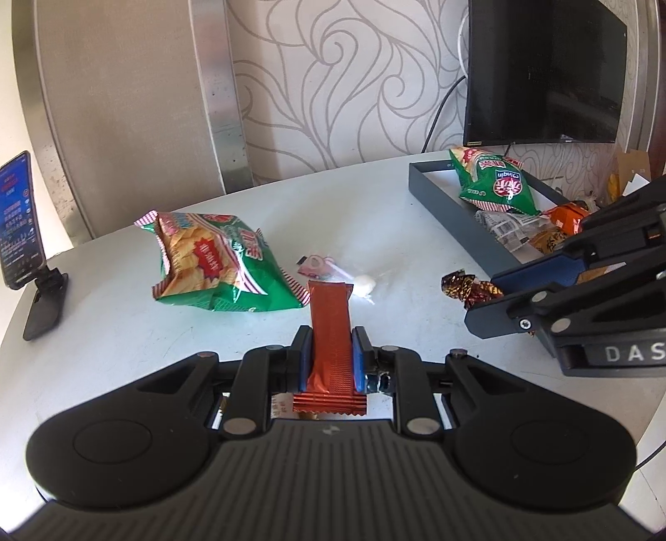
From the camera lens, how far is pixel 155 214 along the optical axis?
0.730ft

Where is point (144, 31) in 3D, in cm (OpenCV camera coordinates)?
(-29.0, -35.4, 31.2)

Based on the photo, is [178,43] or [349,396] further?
[178,43]

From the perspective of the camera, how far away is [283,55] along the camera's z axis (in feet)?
1.515

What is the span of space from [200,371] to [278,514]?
0.191ft

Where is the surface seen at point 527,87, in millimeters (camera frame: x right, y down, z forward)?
(467, -414, 549)

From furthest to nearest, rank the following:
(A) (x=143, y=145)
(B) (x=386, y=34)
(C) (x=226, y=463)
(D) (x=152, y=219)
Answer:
1. (B) (x=386, y=34)
2. (A) (x=143, y=145)
3. (D) (x=152, y=219)
4. (C) (x=226, y=463)

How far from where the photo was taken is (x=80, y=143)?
1.212ft

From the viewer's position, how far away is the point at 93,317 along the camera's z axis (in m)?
0.261

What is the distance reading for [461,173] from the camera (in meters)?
0.373

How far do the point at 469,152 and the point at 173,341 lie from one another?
1.301ft

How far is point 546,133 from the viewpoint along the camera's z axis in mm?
658

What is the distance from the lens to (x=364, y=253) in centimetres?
31.4

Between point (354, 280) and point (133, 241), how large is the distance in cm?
31.7

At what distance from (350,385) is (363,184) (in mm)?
362

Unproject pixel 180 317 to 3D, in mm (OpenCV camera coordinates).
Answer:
(-139, 52, 258)

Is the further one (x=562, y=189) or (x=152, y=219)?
(x=562, y=189)

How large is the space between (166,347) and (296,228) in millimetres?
197

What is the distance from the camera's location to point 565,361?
7.4 centimetres

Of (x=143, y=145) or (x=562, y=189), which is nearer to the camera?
(x=143, y=145)

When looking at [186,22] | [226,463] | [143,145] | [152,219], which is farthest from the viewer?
[143,145]

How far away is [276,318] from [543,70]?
0.826 meters

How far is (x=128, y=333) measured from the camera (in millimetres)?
243
